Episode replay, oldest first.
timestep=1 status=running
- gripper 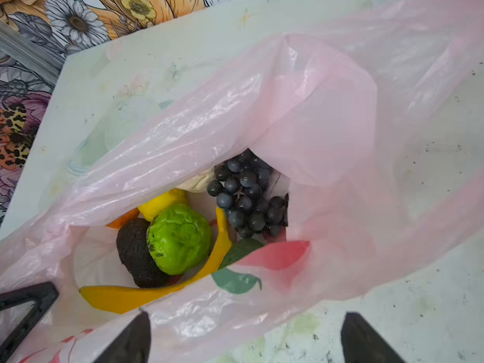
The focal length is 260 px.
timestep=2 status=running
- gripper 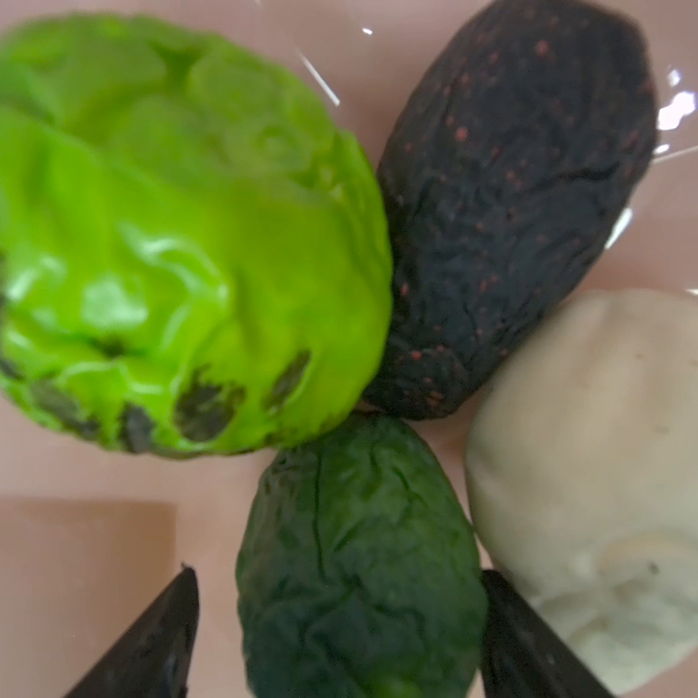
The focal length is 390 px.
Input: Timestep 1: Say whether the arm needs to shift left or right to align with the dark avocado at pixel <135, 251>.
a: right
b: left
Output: b
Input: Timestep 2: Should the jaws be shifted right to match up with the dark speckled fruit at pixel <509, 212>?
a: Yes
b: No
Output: a
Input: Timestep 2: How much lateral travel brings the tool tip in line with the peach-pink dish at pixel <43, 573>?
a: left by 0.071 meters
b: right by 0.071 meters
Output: a
